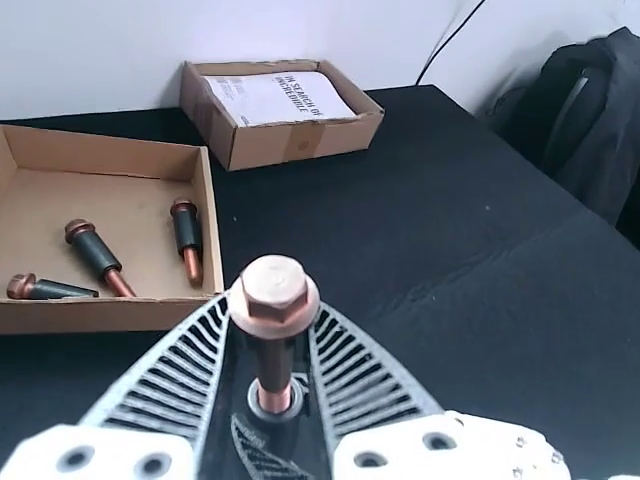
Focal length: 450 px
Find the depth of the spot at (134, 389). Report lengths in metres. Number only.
0.091
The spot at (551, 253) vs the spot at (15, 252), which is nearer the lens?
spot at (15, 252)
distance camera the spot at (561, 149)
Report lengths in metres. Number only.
0.804
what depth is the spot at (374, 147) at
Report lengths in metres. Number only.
0.519
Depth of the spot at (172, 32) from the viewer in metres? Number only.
0.480
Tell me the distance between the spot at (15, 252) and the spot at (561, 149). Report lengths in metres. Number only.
0.825
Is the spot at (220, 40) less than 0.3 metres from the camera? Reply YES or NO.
NO
